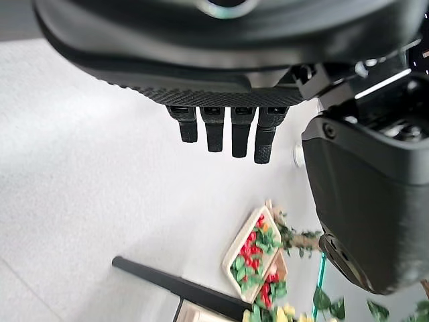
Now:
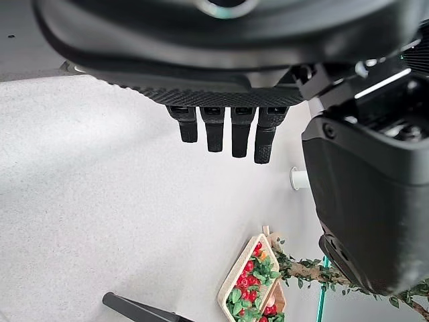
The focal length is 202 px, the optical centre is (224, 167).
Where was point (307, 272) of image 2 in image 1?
[308, 243]
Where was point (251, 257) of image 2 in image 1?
[254, 229]
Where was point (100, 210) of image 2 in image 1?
[105, 177]
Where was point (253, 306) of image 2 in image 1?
[256, 273]
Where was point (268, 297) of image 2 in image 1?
[270, 265]
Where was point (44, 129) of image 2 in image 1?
[42, 93]
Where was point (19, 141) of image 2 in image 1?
[18, 105]
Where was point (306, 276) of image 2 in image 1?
[307, 247]
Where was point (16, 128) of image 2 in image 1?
[14, 92]
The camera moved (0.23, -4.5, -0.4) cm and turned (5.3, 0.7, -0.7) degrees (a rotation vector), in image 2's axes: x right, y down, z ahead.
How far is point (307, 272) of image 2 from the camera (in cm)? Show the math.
Same point in image 1: (308, 243)
Lens distortion: small
Corrected for the turn = (308, 243) rotated by (-5.3, -0.7, 0.7) degrees = (307, 266)
Disparity in y = 266 - 272 = -6 px, too small to triangulate
Depth ≈ 124.4 cm
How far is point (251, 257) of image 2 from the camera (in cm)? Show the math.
Same point in image 1: (254, 229)
Lens distortion: small
Corrected for the turn = (254, 229) rotated by (-5.3, -0.7, 0.7) degrees = (252, 250)
Disparity in y = 250 - 257 = -7 px, too small to triangulate
Depth ≈ 116.6 cm
